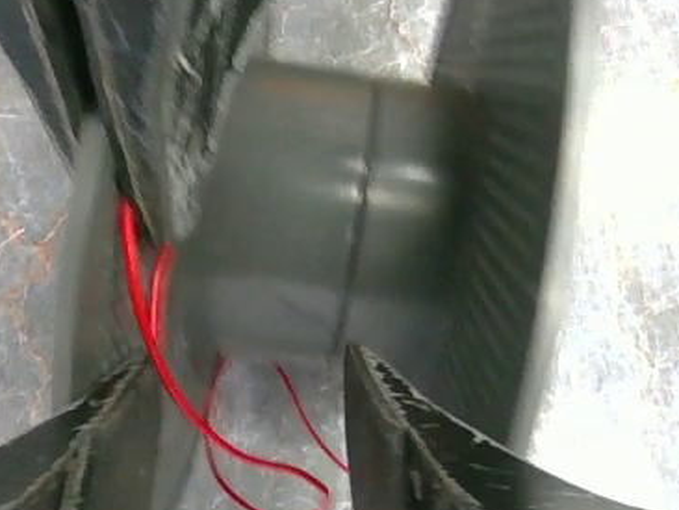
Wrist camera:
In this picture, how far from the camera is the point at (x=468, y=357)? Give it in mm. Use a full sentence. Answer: In this image, the depth of the point at (x=468, y=357) is roughly 136 millimeters.
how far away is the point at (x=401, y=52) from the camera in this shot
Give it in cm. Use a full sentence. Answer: In this image, the depth of the point at (x=401, y=52) is roughly 30.9 centimeters.
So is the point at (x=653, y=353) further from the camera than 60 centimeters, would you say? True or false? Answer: False.
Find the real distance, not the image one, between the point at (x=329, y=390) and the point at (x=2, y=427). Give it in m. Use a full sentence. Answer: From the point at (x=329, y=390) to the point at (x=2, y=427) it is 0.136 meters.
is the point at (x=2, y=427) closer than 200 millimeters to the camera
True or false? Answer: False.
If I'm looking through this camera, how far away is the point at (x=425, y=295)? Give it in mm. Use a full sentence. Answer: In camera coordinates, the point at (x=425, y=295) has a depth of 156 millimeters.
